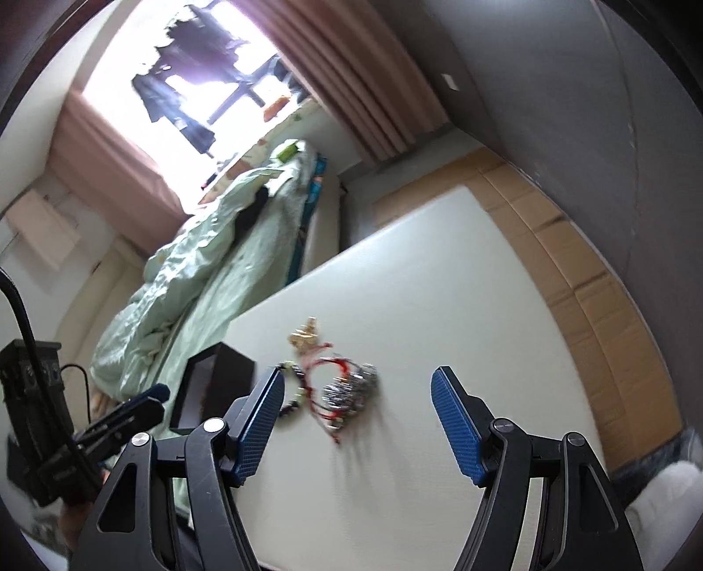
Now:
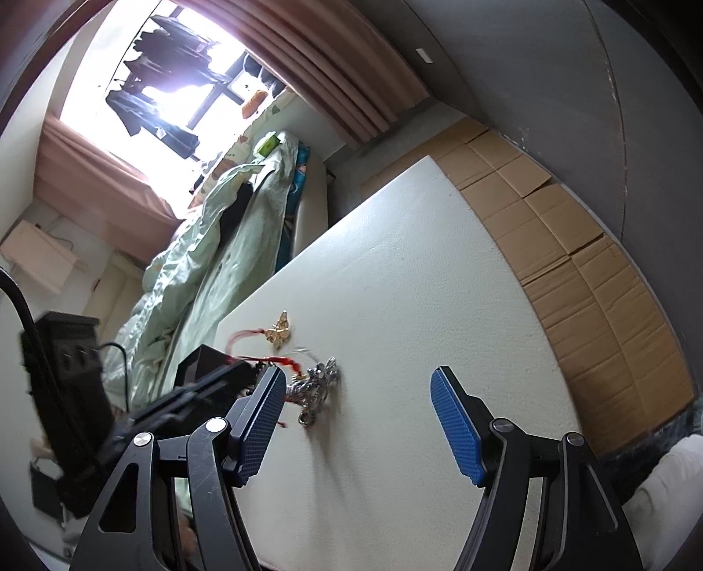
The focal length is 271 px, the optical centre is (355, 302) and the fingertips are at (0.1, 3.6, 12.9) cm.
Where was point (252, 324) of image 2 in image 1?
[273, 327]
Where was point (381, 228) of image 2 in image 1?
[418, 250]
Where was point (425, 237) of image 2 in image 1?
[463, 262]
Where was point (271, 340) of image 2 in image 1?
[295, 345]
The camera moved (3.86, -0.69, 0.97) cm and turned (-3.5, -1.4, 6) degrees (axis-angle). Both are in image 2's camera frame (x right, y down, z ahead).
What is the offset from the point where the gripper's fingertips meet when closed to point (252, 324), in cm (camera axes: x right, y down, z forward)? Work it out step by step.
In image 1: (273, 327)
Lens distortion: too large to triangulate
Depth by eye ≈ 35.4 cm
Right of the camera ≈ -14.2 cm
Down from the camera ≈ 3.0 cm
From the fingertips = (right, down, depth) - fingertips = (-14.2, 3.0, 35.4) - (0.1, 3.6, 12.9) = (-14.3, -0.6, 22.5) cm
Would the fingertips close on that exact spot? no
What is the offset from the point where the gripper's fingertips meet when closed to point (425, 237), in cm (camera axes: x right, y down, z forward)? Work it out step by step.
In image 1: (463, 262)
Lens distortion: too large to triangulate
Depth by eye ≈ 20.4 cm
Right of the camera ≈ 5.6 cm
Down from the camera ≈ -5.2 cm
From the fingertips = (right, down, depth) - fingertips = (5.6, -5.2, 20.4) - (0.1, 3.6, 12.9) = (5.5, -8.8, 7.5) cm
Would the fingertips close on that exact spot? no
